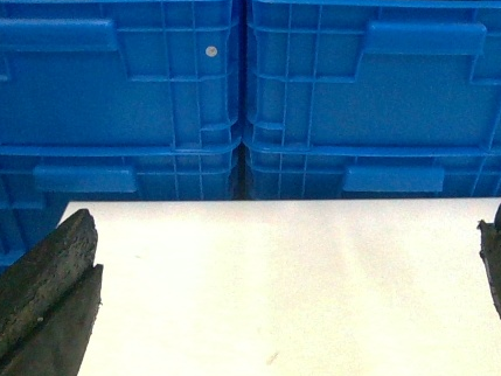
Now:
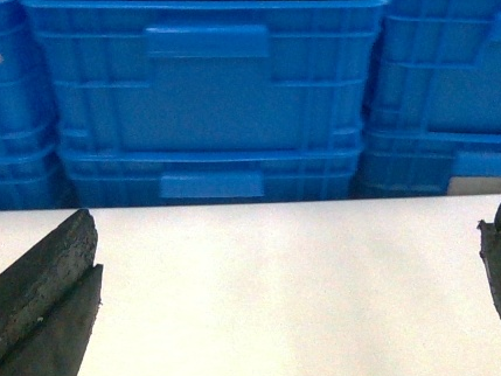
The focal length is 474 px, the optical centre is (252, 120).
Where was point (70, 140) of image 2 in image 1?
[261, 133]
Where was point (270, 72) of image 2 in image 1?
[473, 70]
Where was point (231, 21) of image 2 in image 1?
[450, 19]
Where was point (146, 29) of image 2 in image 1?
[369, 26]
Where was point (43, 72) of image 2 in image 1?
[239, 66]
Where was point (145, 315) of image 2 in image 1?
[372, 305]
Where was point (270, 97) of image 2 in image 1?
[466, 94]
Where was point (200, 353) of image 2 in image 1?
[442, 342]
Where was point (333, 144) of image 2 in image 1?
out of view
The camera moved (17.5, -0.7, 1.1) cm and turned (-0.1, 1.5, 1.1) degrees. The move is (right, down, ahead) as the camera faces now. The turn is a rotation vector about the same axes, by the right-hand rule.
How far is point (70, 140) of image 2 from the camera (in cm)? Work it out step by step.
Match in image 1: (261, 133)
Lens distortion: small
With the camera's turn undone = (261, 133) rotated by (0.1, -1.5, -1.1) degrees = (249, 132)
Shift in x = 249 − 70 = 179 px
Pixels from centre = 249 − 252 = -3 px
Depth = (focal length × move right − pixels from centre × move ahead) ÷ shift = (474 × 17.5 − (-3) × 1.1) ÷ 179 = (8295 − (-3.3)) ÷ 179 = 8298.3 ÷ 179 = 46.4 cm
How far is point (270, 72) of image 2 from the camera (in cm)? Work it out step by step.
Match in image 1: (473, 70)
Lens distortion: small
With the camera's turn undone = (473, 70) rotated by (0.1, -1.5, -1.1) degrees = (457, 66)
Shift in x = 457 − 270 = 187 px
Pixels from centre = 457 − 252 = 205 px
Depth = (focal length × move right − pixels from centre × move ahead) ÷ shift = (474 × 17.5 − 205 × 1.1) ÷ 187 = (8295 − 225.5) ÷ 187 = 8069.5 ÷ 187 = 43.2 cm
